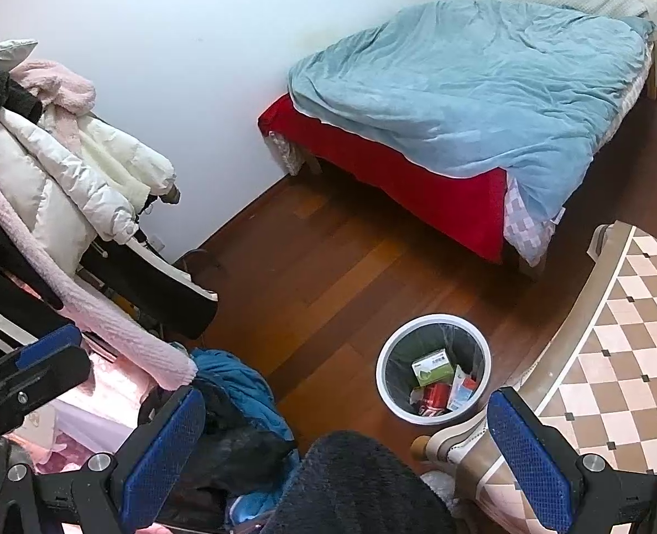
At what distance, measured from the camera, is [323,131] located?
1.395 meters

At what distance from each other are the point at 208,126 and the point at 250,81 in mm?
333

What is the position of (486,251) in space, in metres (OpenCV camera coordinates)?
(0.479, -0.053, 0.962)

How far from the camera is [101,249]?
2.325 ft

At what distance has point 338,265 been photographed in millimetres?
1380

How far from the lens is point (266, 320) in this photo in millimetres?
1342

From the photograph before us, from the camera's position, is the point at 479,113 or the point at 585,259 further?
the point at 585,259

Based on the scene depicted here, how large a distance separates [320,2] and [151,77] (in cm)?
103.7

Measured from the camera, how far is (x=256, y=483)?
70.7 cm

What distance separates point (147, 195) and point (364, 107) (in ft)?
2.583

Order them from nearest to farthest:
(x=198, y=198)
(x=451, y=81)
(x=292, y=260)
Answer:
(x=451, y=81), (x=292, y=260), (x=198, y=198)

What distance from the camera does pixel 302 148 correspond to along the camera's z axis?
1883mm

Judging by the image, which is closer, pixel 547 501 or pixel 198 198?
pixel 547 501

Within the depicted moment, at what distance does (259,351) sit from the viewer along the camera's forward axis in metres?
1.251

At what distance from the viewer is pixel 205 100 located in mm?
1541

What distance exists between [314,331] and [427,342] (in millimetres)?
520

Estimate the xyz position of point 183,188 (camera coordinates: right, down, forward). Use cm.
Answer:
(-78.0, -43.1, 169.6)

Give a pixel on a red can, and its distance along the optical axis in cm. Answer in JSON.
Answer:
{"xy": [435, 394], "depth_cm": 75.4}

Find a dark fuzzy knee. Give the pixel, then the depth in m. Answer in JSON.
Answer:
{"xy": [348, 513], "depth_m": 0.342}
